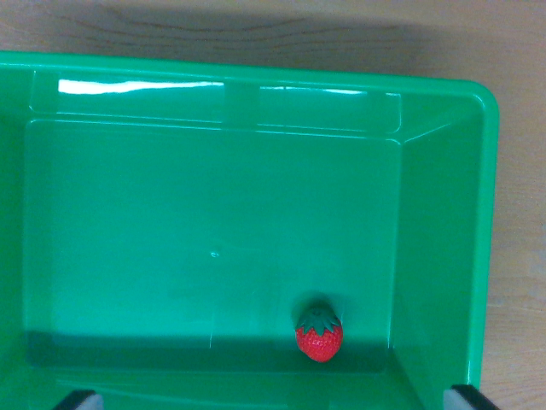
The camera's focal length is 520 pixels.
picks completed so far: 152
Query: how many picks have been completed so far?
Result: 152 picks
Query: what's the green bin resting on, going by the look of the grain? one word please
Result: wood
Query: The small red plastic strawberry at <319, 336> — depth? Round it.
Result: Roughly 11 in
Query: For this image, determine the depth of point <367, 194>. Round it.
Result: Roughly 11 in
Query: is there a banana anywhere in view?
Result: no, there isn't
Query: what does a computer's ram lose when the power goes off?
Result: the data stored in it
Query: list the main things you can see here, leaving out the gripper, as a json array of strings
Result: ["strawberry", "green bin", "wooden surface"]
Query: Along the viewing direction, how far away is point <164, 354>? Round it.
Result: Roughly 11 in
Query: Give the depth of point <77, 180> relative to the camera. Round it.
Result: Roughly 11 in
